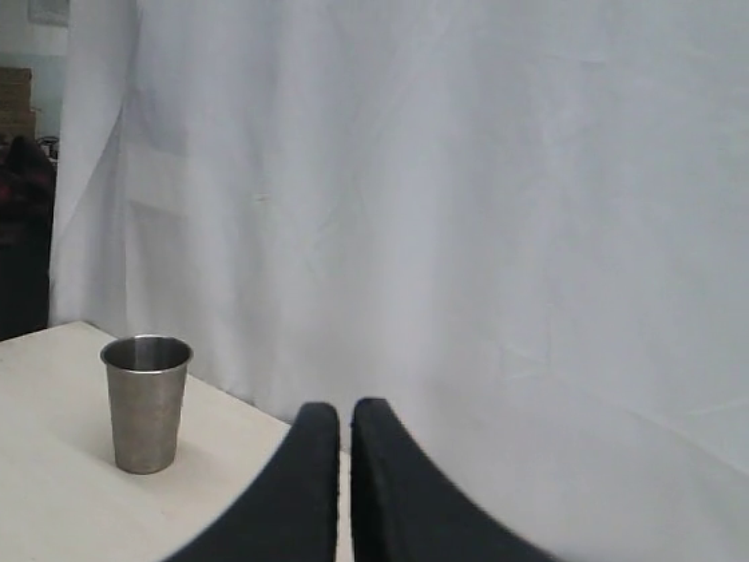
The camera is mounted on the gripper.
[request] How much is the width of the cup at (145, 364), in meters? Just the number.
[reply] 0.070
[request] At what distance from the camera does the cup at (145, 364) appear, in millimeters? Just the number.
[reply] 700
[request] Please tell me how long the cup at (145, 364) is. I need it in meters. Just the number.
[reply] 0.141
